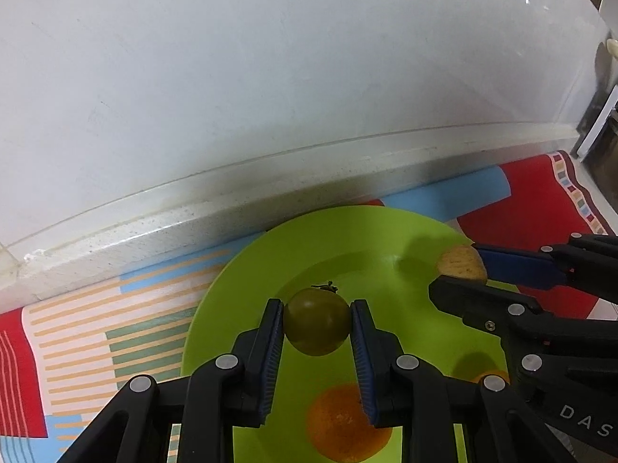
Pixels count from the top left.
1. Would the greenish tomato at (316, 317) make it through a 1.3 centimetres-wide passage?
no
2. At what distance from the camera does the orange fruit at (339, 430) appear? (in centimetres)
10.2
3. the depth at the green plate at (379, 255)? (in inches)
7.3
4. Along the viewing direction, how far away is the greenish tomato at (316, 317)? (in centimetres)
10.5
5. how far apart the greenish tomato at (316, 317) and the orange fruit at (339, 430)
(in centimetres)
5.3
